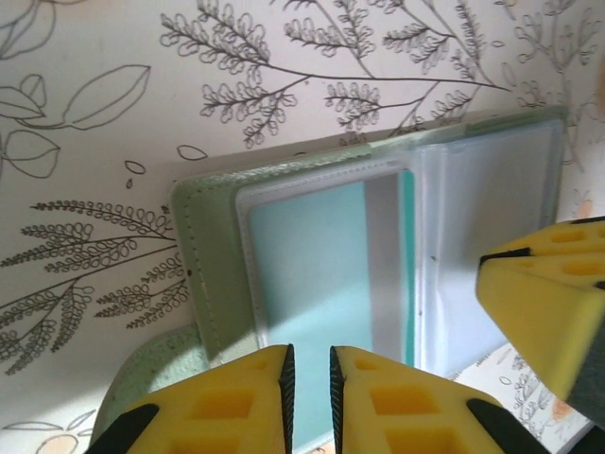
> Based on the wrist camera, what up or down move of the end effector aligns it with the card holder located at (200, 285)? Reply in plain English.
In the eye-in-hand camera, the up/down gap between the gripper's aim and the card holder located at (200, 285) is 15mm up.
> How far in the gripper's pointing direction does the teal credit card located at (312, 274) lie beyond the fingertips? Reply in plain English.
The gripper's remaining advance to be level with the teal credit card located at (312, 274) is 23mm.
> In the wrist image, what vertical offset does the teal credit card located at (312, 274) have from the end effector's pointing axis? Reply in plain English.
In the eye-in-hand camera, the up/down gap between the gripper's aim and the teal credit card located at (312, 274) is 11mm up.
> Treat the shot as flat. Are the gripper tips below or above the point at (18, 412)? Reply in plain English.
The gripper tips appear above the point at (18, 412) in the shot.
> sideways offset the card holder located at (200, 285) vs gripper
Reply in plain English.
I need to move sideways to line up with the card holder located at (200, 285), and the move is 30mm left.
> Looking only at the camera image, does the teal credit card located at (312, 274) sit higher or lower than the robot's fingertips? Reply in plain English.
The teal credit card located at (312, 274) is higher in the camera image.
